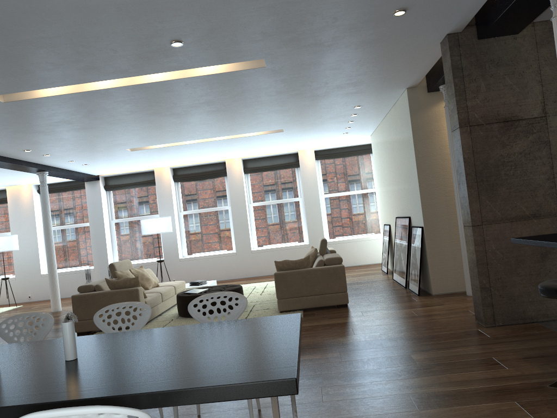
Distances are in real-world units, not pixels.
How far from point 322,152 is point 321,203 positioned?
1.30m

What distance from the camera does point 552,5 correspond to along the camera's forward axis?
3713mm

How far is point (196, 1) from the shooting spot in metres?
3.60

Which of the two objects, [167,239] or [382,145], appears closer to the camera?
[382,145]

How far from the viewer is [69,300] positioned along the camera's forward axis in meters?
11.8

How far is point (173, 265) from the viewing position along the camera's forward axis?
40.0ft

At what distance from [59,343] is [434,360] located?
287cm

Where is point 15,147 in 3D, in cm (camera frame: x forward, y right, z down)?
(787, -429, -100)

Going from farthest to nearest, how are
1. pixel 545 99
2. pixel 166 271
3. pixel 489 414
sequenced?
pixel 166 271, pixel 545 99, pixel 489 414

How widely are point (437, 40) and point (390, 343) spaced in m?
3.16

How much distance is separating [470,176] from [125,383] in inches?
160

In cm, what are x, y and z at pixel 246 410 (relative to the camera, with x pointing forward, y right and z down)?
(339, -22, 142)

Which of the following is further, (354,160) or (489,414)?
(354,160)

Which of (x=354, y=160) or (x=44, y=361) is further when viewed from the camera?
(x=354, y=160)

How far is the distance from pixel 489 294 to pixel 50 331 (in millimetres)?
6408

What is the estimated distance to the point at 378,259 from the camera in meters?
11.9

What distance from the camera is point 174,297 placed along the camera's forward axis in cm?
860

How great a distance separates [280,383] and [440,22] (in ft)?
13.2

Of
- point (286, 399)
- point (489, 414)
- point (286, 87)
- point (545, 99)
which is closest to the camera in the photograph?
point (489, 414)

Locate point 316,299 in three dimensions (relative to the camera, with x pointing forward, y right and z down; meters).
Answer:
(6.75, 0.54, 1.26)

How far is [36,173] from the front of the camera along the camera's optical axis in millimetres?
10141

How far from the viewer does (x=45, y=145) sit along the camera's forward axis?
7.93 m

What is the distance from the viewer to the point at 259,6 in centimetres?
380
